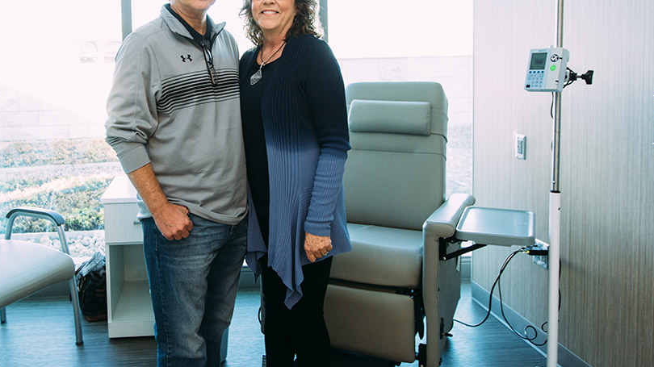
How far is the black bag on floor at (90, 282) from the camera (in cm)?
317.6
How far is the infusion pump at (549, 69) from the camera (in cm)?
188.1
